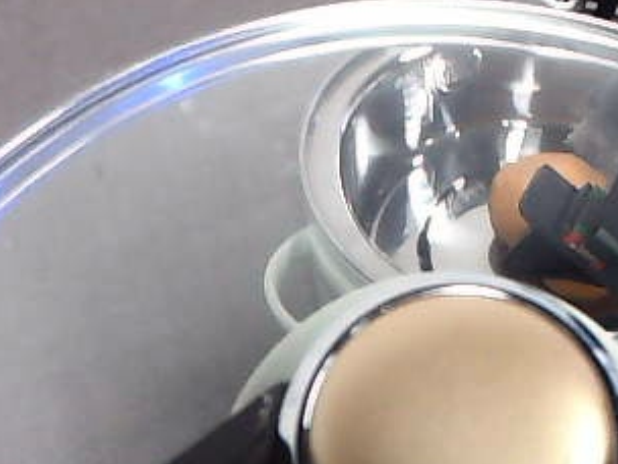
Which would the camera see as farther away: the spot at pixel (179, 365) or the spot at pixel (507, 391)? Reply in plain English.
I'd go with the spot at pixel (179, 365).

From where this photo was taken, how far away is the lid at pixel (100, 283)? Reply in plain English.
576 millimetres.

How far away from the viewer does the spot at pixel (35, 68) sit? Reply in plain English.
Looks like 716 millimetres.

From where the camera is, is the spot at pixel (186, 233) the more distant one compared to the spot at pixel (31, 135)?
Yes.

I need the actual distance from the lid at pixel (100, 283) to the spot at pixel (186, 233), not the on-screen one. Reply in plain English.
57 millimetres

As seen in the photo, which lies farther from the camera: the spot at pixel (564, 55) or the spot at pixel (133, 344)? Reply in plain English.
The farther one is the spot at pixel (133, 344).

